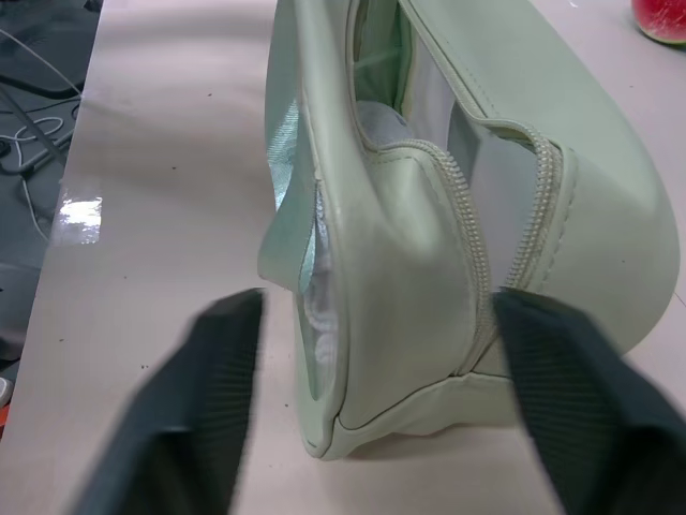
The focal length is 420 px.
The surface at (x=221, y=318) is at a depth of 8 centimeters.
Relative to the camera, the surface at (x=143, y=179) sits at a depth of 29 centimeters.
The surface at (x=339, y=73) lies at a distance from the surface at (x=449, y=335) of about 7 centimeters.
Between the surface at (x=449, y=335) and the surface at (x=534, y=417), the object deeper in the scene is the surface at (x=449, y=335).
